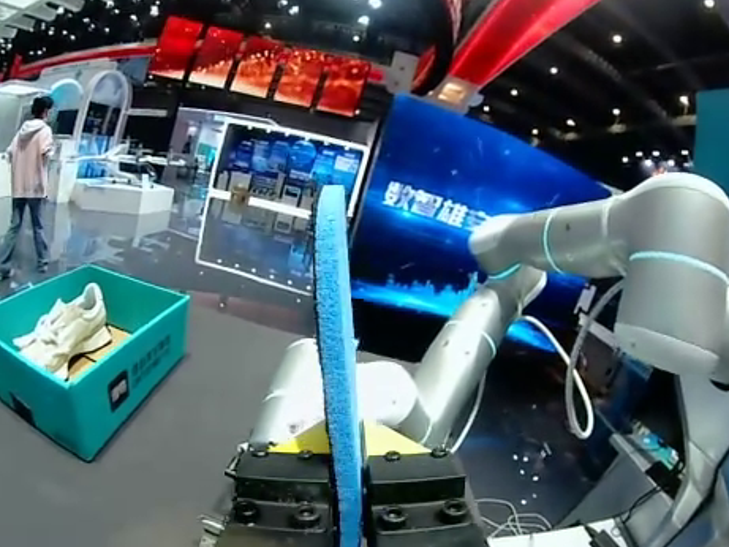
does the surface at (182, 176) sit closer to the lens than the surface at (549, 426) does No
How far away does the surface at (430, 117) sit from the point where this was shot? 6.4 ft
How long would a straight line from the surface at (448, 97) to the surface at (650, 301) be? 22.0 ft
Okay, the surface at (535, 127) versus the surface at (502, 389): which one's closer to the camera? The surface at (502, 389)
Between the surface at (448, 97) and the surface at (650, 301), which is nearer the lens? The surface at (650, 301)
